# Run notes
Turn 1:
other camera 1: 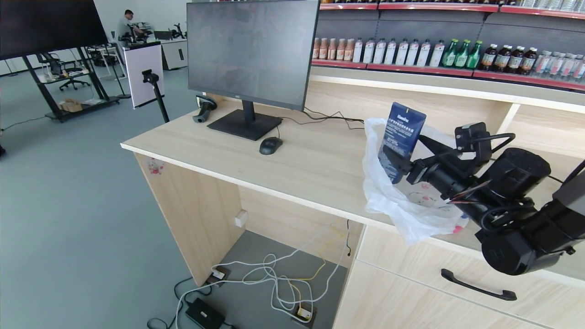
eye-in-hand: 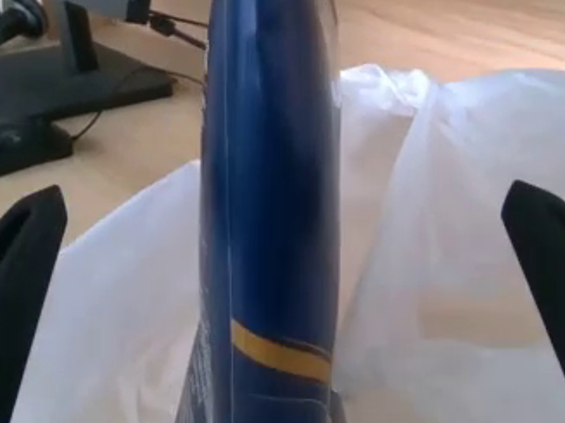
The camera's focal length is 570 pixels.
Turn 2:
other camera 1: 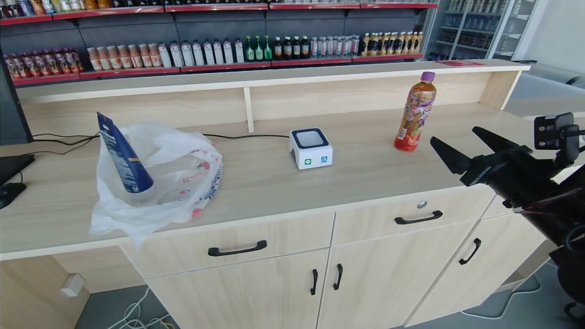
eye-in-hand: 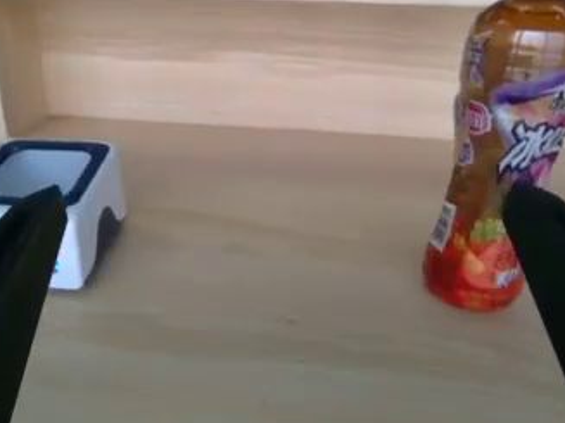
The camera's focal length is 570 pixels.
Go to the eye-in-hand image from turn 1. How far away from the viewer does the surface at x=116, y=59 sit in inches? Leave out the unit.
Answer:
25.0
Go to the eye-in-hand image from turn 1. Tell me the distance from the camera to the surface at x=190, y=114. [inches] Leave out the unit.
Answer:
20.9
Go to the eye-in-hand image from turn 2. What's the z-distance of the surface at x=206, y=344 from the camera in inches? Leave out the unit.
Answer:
13.1
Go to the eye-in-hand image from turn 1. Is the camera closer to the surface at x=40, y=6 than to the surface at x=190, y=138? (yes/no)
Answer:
No.
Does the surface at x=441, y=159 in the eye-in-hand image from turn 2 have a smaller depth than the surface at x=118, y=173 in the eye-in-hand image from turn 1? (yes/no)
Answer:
No.
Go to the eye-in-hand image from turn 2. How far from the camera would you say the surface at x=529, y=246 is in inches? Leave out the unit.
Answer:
4.6
